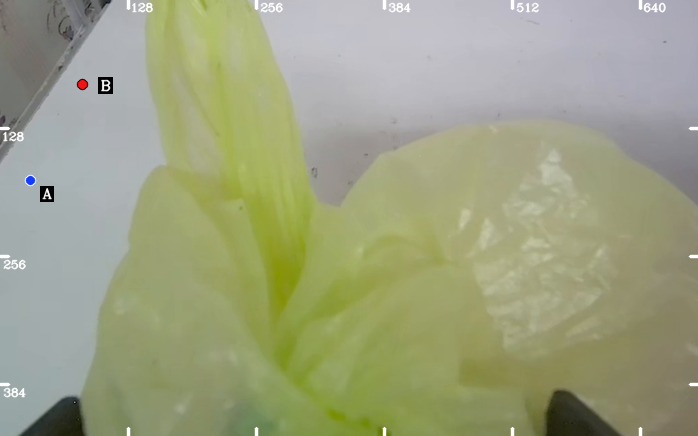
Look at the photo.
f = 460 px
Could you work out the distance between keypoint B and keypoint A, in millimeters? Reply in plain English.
I get 92 millimetres.
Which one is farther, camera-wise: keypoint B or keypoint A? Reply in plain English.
I'd go with keypoint B.
